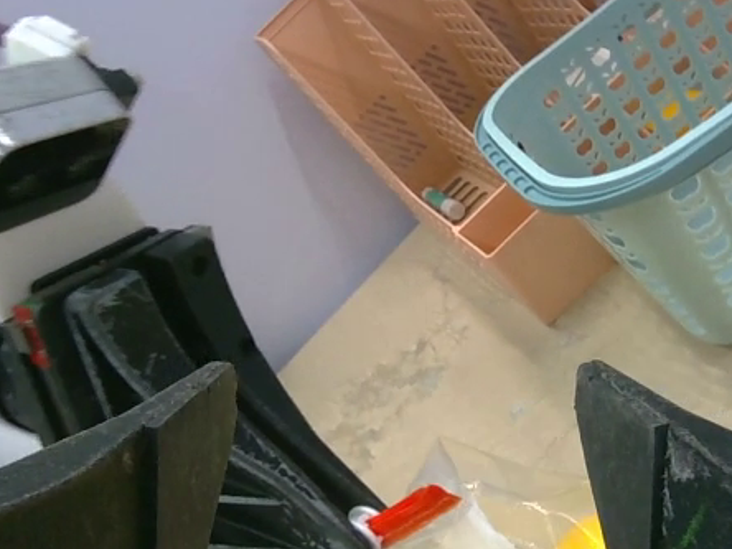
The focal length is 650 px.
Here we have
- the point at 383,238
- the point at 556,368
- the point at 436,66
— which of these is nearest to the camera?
the point at 556,368

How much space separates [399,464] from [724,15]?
0.42 metres

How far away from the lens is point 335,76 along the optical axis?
0.71 m

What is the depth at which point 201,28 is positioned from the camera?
68.5cm

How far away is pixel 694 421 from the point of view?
0.10m

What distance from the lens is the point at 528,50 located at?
75.0 cm

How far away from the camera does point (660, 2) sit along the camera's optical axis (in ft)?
1.42

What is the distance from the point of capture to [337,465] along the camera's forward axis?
0.712ft

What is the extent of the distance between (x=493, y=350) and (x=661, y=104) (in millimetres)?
233

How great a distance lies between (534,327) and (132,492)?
0.47 meters

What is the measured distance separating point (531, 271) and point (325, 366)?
30.8 cm

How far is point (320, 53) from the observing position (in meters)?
0.70

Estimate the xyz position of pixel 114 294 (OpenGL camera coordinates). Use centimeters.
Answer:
(-7.3, -0.6, -19.3)

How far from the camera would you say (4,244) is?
19.1 centimetres

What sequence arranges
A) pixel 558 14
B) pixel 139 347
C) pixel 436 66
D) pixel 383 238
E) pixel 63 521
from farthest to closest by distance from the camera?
pixel 383 238
pixel 436 66
pixel 558 14
pixel 139 347
pixel 63 521

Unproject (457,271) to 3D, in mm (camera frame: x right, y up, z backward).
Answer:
(95, 3, -667)

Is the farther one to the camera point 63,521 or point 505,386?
point 505,386

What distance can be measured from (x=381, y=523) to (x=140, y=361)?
90 mm

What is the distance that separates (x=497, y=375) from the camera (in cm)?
52.6

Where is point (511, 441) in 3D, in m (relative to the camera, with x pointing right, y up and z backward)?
(0.108, -0.123, -0.469)

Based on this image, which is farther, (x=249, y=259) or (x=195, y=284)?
(x=249, y=259)

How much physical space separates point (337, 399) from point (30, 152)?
524mm
